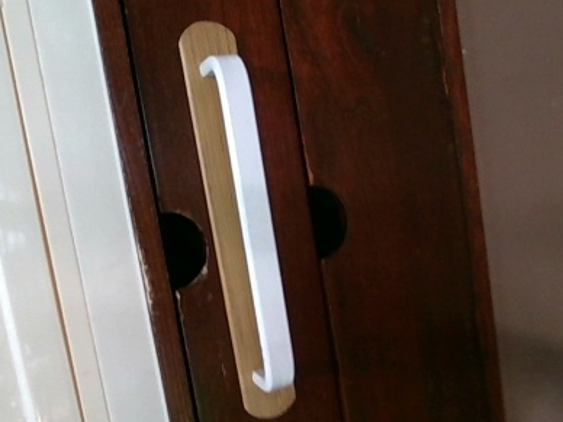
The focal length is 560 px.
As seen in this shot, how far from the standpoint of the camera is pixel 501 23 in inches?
12.10

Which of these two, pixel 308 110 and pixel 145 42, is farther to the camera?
pixel 308 110

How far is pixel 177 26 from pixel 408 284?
0.189 m

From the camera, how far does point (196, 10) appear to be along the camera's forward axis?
11.13 inches

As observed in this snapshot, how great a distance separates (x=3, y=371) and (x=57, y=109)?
0.123 metres

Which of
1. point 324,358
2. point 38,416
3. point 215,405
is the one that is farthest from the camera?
point 324,358

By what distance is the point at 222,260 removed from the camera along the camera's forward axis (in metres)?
0.284

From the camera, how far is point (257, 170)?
0.259m

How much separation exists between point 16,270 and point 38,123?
68 mm

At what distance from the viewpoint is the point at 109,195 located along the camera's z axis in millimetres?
268

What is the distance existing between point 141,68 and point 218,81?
1.69 inches

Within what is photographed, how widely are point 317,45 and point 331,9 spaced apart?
0.072ft

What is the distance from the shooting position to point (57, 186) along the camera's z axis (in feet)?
0.852

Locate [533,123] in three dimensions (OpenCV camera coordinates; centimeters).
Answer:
(13.2, -4.5, 29.7)

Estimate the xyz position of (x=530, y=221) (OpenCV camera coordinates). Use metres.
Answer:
(0.136, 0.006, 0.308)

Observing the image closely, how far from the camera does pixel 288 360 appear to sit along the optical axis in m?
0.268

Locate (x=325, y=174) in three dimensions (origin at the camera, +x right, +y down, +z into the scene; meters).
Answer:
(0.024, -0.019, 0.308)

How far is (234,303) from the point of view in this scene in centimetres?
28.6

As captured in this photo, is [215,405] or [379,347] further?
[379,347]

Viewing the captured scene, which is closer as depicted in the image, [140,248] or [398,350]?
[140,248]

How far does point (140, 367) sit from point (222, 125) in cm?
12.6

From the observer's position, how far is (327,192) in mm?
308

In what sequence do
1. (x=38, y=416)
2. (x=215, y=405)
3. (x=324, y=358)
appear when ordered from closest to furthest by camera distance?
(x=38, y=416) → (x=215, y=405) → (x=324, y=358)
